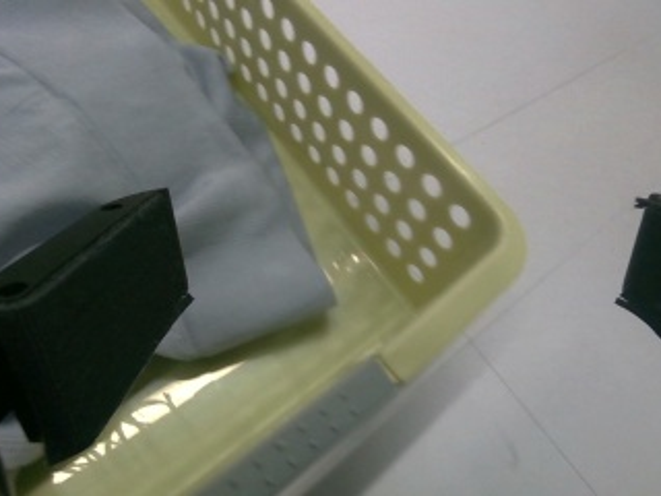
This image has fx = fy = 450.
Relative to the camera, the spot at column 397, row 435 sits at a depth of 18.2 centimeters.
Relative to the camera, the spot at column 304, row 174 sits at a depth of 23.2 centimeters.
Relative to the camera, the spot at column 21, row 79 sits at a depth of 16.5 centimeters.
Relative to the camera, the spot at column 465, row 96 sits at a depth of 28.1 centimeters.
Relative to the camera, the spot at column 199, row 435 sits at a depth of 17.2 centimeters.
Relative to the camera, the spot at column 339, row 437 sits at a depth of 10.2 centimeters.
